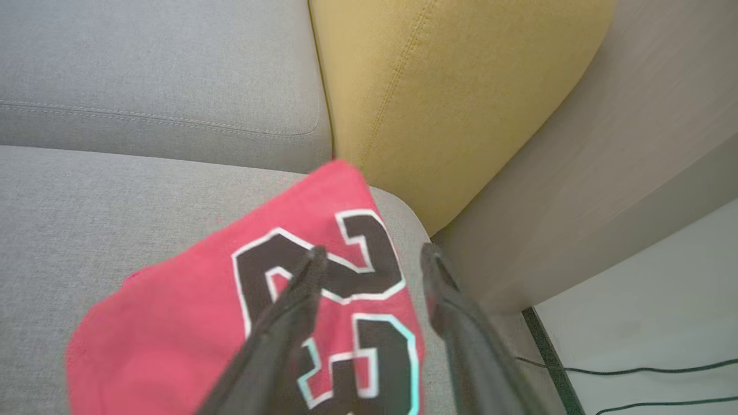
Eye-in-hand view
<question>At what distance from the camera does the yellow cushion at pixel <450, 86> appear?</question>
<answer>around 0.373 meters</answer>
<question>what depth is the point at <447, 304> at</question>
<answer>around 0.080 meters</answer>
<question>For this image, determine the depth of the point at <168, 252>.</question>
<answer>around 0.234 meters</answer>
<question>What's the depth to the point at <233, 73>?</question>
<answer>around 0.444 meters</answer>
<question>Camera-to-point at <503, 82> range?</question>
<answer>around 0.379 meters</answer>
